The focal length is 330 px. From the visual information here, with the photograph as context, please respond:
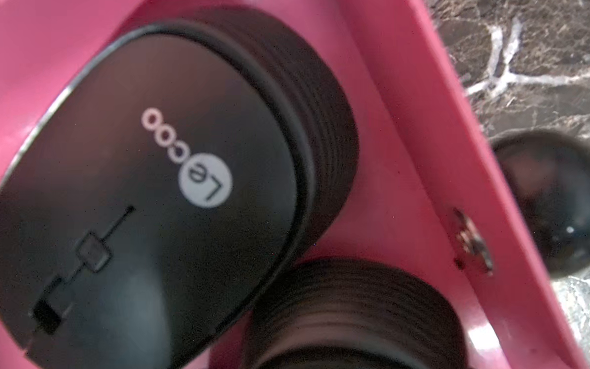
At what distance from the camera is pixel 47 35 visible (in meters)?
0.079

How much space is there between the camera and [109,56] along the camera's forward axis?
68mm

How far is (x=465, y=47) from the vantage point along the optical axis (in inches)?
6.44

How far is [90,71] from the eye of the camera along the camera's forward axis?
0.069 meters

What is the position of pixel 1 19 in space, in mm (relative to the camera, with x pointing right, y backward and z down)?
(-56, -72, -29)

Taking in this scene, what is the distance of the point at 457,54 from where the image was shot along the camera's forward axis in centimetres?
16.5

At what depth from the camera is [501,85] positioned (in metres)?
0.160

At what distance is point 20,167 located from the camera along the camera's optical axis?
2.97 inches

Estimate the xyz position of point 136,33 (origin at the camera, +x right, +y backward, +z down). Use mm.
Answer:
(-29, -68, -26)

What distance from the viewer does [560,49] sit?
148 millimetres

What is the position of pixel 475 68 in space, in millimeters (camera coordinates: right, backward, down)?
(93, -163, -55)

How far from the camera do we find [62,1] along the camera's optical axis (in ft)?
0.239
